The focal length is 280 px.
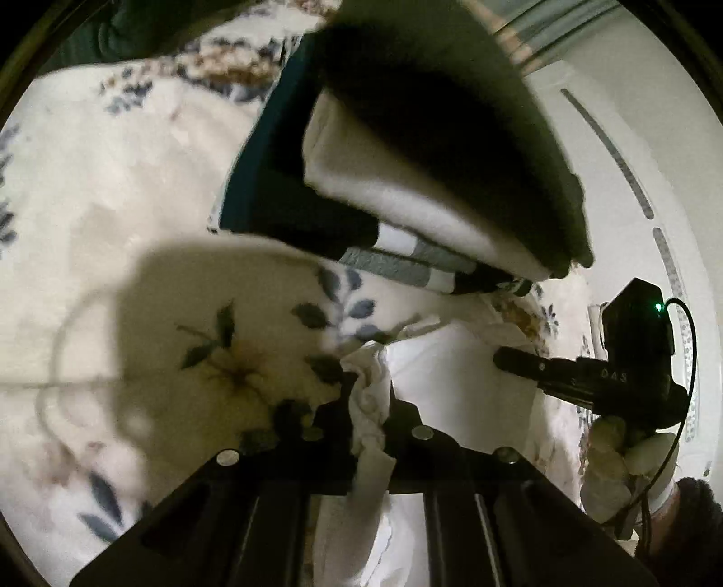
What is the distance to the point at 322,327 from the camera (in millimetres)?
182

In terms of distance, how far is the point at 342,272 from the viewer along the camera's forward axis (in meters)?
0.20

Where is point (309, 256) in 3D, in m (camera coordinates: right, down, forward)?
(-0.038, -0.034, 0.190)

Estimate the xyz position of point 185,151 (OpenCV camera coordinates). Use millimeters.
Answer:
(-131, -113, 149)

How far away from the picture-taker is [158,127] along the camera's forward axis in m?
0.14

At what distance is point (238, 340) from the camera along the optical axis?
150 millimetres

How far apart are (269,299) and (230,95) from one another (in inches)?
8.08

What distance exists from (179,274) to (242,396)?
0.08 m

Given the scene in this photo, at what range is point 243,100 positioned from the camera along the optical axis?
0.19m

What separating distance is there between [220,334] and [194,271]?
0.04m

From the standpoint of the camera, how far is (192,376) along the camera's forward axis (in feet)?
0.42

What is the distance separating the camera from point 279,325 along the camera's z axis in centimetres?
16.6

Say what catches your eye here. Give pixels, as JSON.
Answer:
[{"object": "small white garment", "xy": [443, 379]}, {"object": "floral blanket", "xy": [113, 181]}]

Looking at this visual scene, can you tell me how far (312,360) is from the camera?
6.72 inches

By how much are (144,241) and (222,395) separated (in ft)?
0.34

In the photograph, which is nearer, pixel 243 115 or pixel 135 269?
pixel 135 269

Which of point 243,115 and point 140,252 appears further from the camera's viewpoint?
point 243,115
